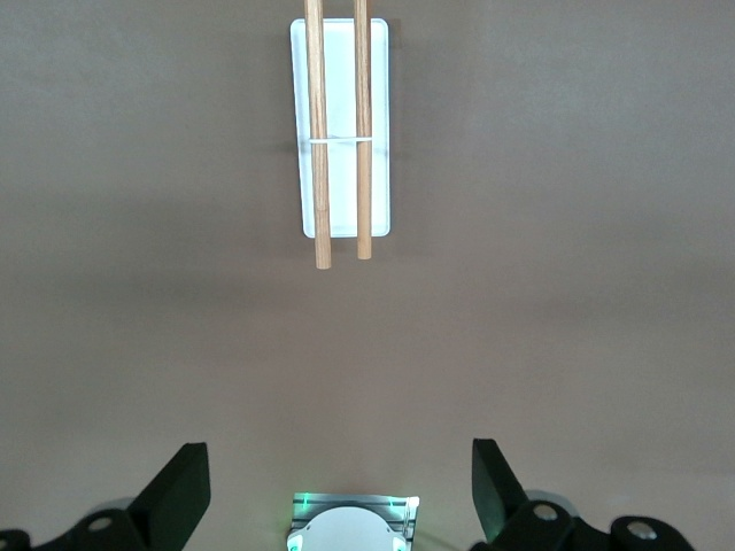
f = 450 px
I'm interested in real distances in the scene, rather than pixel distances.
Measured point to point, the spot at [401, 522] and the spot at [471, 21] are 71.7 cm apart.
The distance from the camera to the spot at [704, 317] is 61.1 cm.
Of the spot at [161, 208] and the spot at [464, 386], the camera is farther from the spot at [464, 386].
